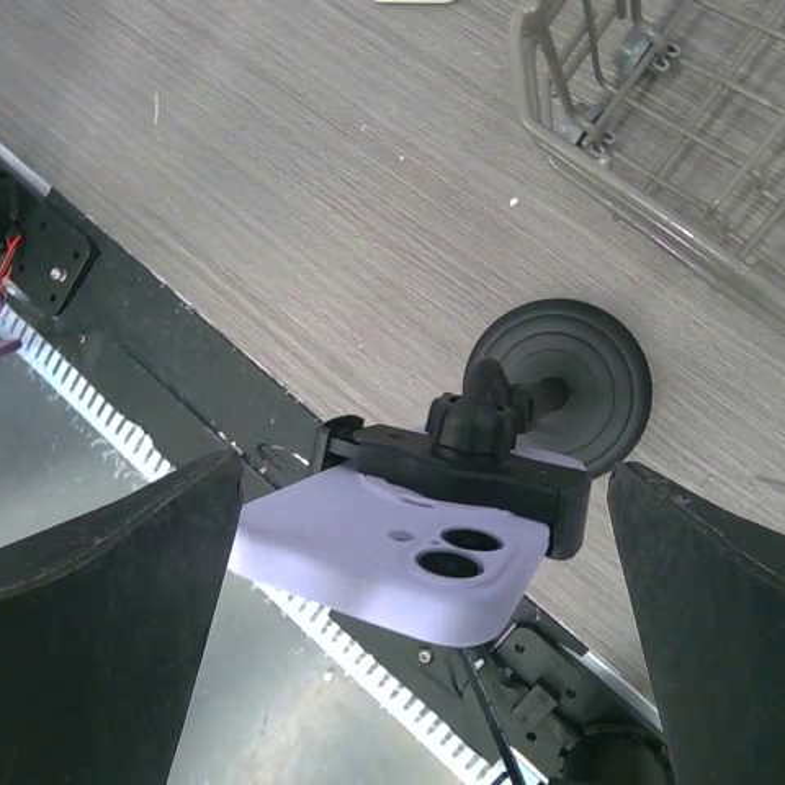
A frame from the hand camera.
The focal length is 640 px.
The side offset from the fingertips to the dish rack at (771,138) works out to 18.5 cm to the right.
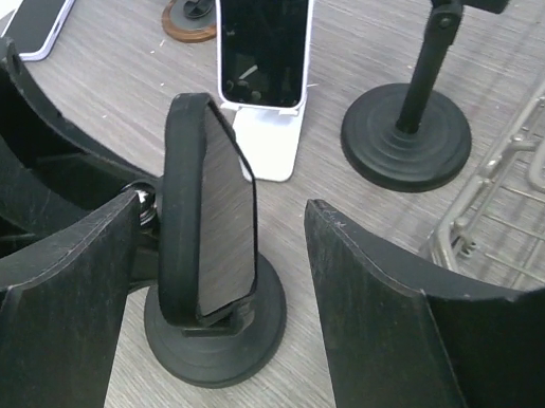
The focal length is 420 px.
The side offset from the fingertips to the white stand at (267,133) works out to 3.9 cm to the right.
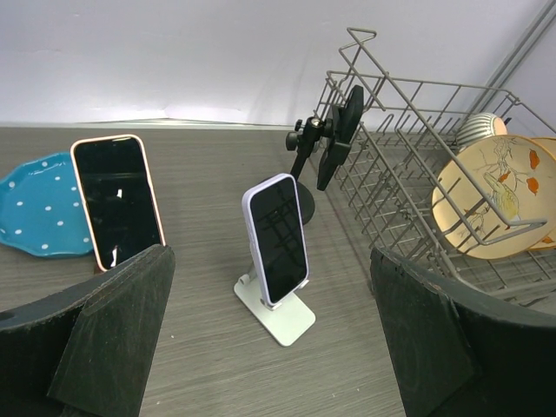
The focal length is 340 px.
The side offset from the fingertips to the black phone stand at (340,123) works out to 9.0 cm to the right.
